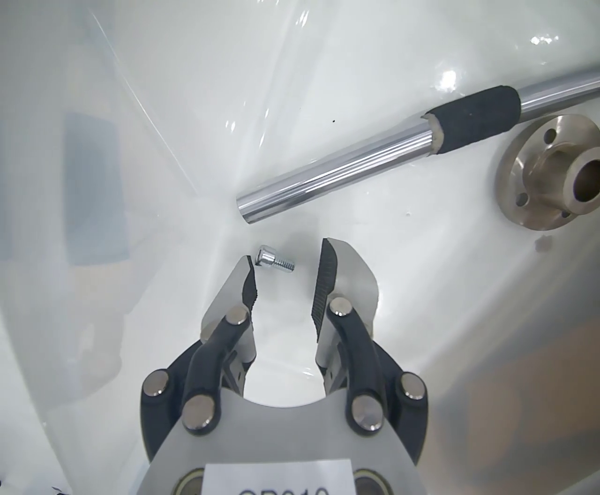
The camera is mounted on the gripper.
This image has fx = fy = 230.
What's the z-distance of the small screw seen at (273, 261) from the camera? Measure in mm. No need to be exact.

149 mm

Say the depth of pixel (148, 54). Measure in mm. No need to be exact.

104 mm

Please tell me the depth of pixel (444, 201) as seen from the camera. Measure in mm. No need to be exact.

134 mm

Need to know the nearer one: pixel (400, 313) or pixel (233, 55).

pixel (233, 55)

